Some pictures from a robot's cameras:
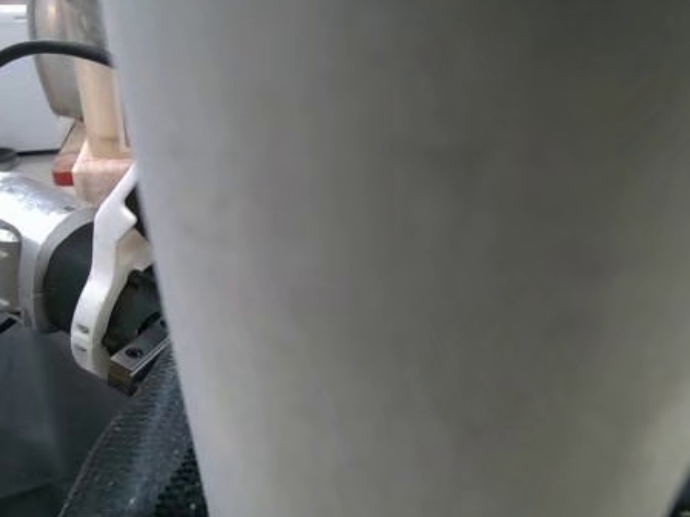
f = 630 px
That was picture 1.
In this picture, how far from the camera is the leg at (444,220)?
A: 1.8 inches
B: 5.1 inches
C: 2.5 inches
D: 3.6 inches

A: 1.8 inches

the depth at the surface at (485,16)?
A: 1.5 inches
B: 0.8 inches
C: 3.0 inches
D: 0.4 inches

A: 1.5 inches

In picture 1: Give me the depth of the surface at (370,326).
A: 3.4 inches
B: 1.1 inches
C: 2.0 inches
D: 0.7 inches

C: 2.0 inches

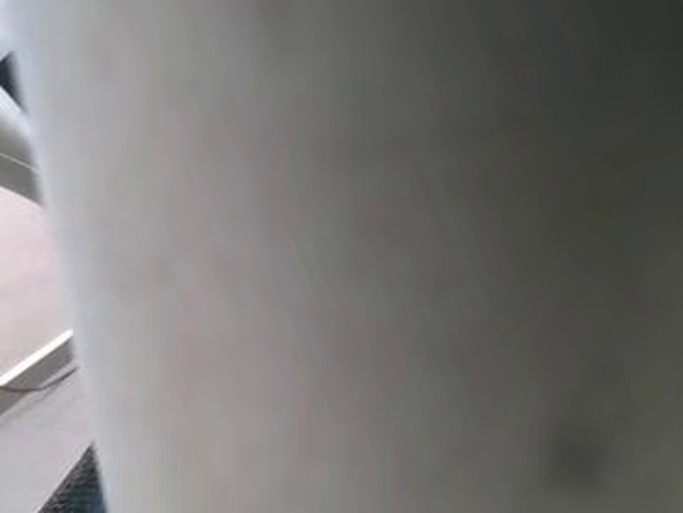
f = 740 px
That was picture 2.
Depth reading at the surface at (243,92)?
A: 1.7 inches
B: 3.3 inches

A: 1.7 inches

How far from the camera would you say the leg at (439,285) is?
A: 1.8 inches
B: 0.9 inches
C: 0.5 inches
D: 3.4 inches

A: 1.8 inches

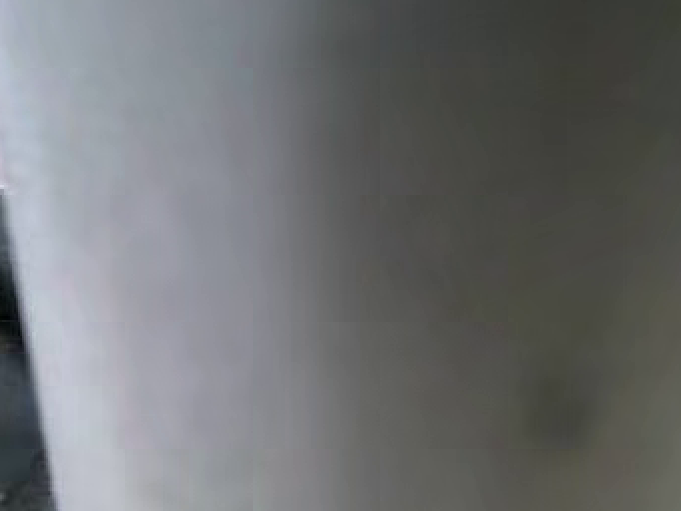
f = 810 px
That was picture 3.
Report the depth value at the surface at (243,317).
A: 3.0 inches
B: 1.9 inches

B: 1.9 inches

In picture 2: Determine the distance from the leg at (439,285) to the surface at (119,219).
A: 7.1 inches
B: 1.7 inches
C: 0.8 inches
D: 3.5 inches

C: 0.8 inches

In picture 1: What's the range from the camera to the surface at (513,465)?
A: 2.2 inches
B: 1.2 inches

A: 2.2 inches

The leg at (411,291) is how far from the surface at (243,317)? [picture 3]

0.4 inches.

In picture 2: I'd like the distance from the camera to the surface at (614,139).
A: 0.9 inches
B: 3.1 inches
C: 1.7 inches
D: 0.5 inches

C: 1.7 inches

